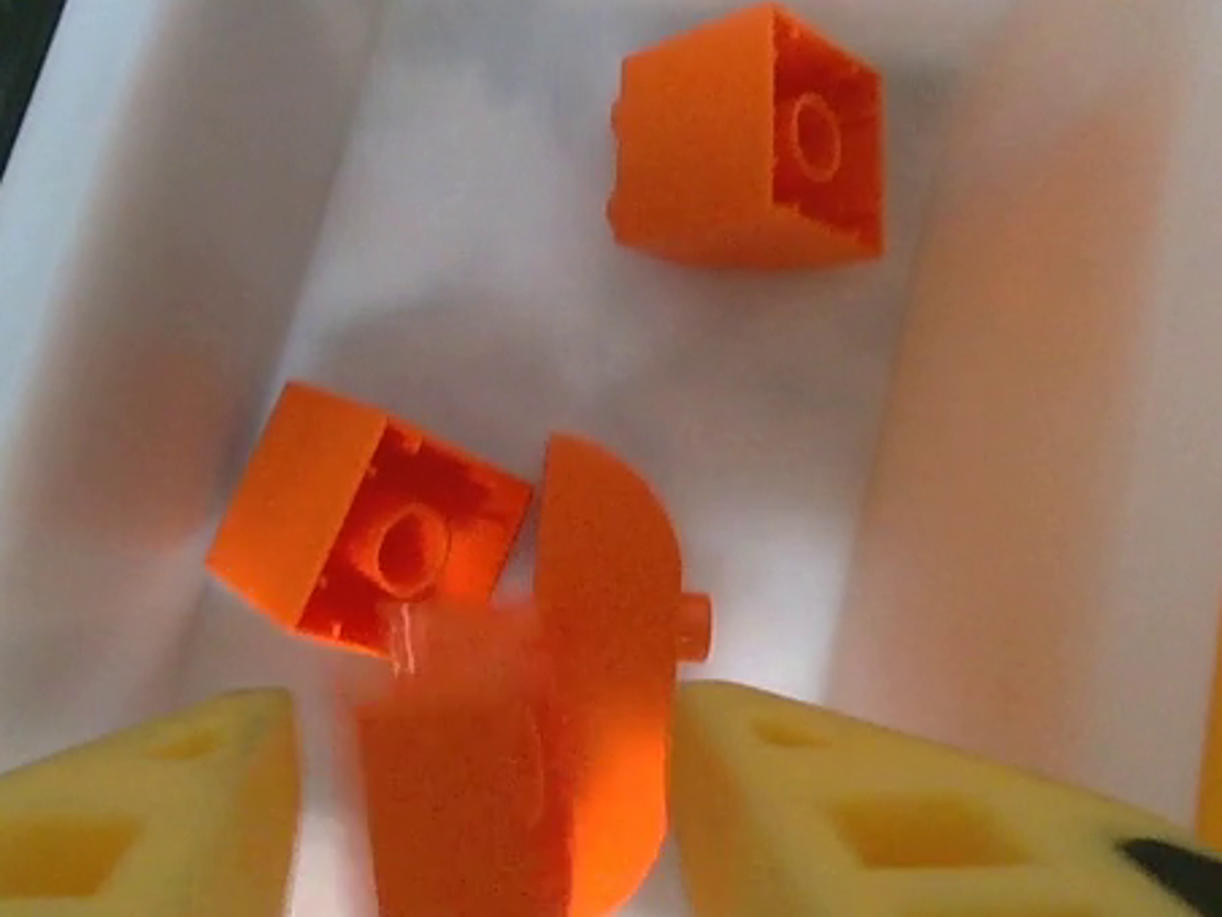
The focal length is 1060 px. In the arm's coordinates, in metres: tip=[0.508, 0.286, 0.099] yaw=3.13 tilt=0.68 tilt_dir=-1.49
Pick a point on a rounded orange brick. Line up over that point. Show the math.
Rounded orange brick: at (615, 637)
Going straight down, the gripper lands at: (507, 695)
Error right in the image ≈ 0.014 m
Error up in the image ≈ 0.006 m
Image right, in the arm's axes = (cos(yaw), sin(yaw)) = (cos(3.13), sin(3.13)) = (-1.000, 0.012)
Image up, in the arm's axes = (-sin(yaw), cos(yaw)) = (-0.012, -1.000)
Move = error right × image right + error up × image up = 0.014 × (-1.000, 0.012) + 0.006 × (-0.012, -1.000) = (-0.014, -0.006) m
Target = tip + move = (0.508, 0.286) + (-0.014, -0.006) = (0.494, 0.280) m
Length of the move = √((-0.014)² + (-0.006)²) = 0.015 m
Lined up before moving (within 0.02 m)? 0.015 < 0.02, so yes
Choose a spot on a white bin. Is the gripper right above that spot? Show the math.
White bin: at (250, 171)
Going straight down, the gripper lands at: (507, 695)
Error right in the image ≈ -0.033 m
Error up in the image ≈ 0.069 m
Image right, in the arm's axes = (cos(yaw), sin(yaw)) = (cos(3.13), sin(3.13)) = (-1.000, 0.012)
Image up, in the arm's axes = (-sin(yaw), cos(yaw)) = (-0.012, -1.000)
Move = error right × image right + error up × image up = -0.033 × (-1.000, 0.012) + 0.069 × (-0.012, -1.000) = (0.032, -0.069) m
Target = tip + move = (0.508, 0.286) + (0.032, -0.069) = (0.540, 0.217) m
Length of the move = √(0.032² + (-0.069)²) = 0.076 m
Lined up (within 0.02 m)? 0.076 ≥ 0.02, so no
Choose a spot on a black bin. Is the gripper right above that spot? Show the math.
Black bin: at (4, 144)
Going straight down, the gripper lands at: (507, 695)
Error right in the image ≈ -0.048 m
Error up in the image ≈ 0.056 m
Image right, in the arm's axes = (cos(yaw), sin(yaw)) = (cos(3.13), sin(3.13)) = (-1.000, 0.012)
Image up, in the arm's axes = (-sin(yaw), cos(yaw)) = (-0.012, -1.000)
Move = error right × image right + error up × image up = -0.048 × (-1.000, 0.012) + 0.056 × (-0.012, -1.000) = (0.047, -0.057) m
Target = tip + move = (0.508, 0.286) + (0.047, -0.057) = (0.555, 0.229) m
Length of the move = √(0.047² + (-0.057)²) = 0.074 m
Lined up (within 0.02 m)? 0.074 ≥ 0.02, so no
